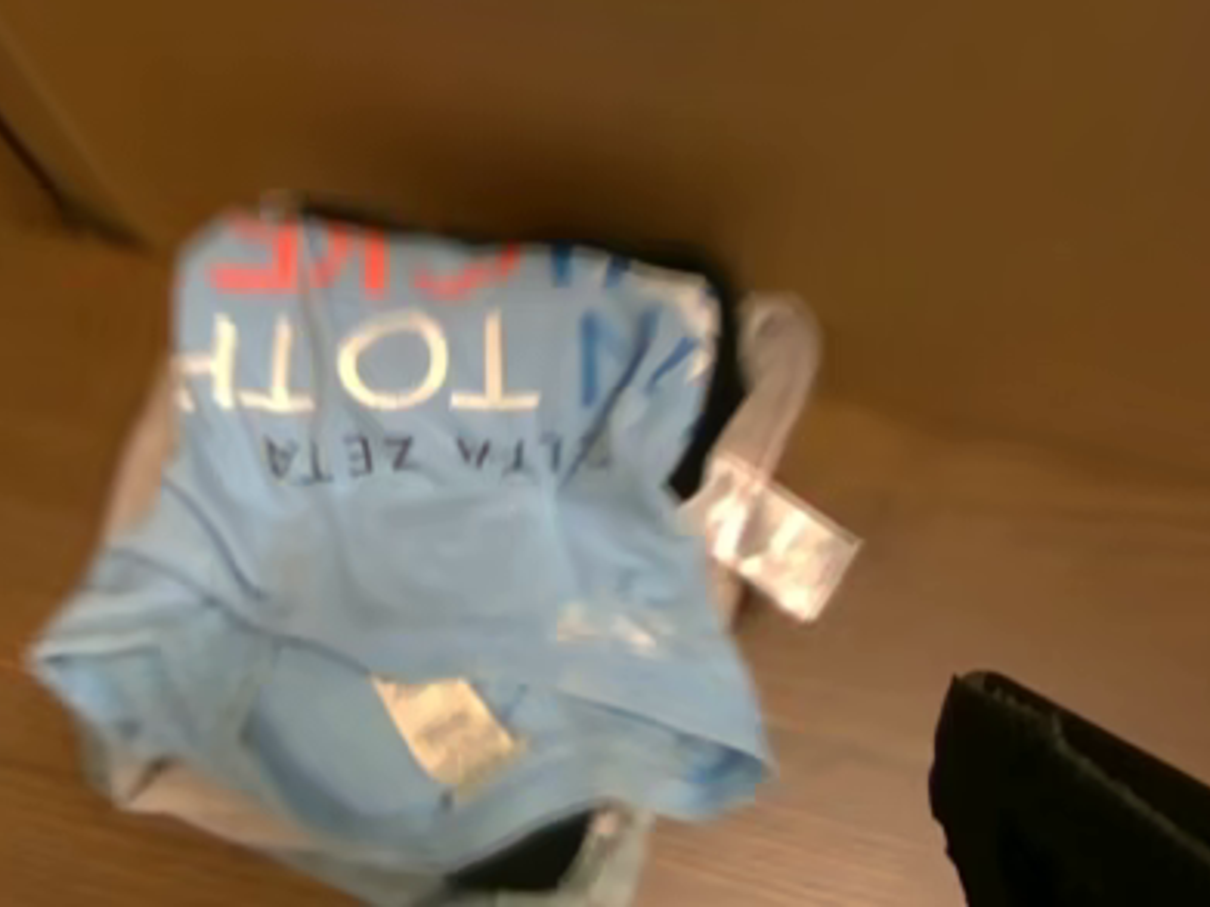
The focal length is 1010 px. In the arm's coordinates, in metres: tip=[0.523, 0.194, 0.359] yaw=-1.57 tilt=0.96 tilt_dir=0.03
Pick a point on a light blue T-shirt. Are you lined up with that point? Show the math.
Light blue T-shirt: at (406, 530)
Going straight down, the gripper lands at: (487, 845)
Gap right in the picture ≈ -0.026 m
Gap up in the picture ≈ 0.094 m
Picture right, in the arm's axes = (cos(yaw), sin(yaw)) = (cos(-1.57), sin(-1.57)) = (0.001, -1.000)
Picture up, in the arm's axes = (-sin(yaw), cos(yaw)) = (1.000, 0.001)
Move = gap right × picture right + gap up × picture up = -0.026 × (0.001, -1.000) + 0.094 × (1.000, 0.001) = (0.094, 0.026) m
New position = tip + move = (0.523, 0.194) + (0.094, 0.026) = (0.617, 0.220) m
Length of the move = √(0.094² + 0.026²) = 0.098 m
Lined up (within 0.02 m)? 0.098 ≥ 0.02, so no
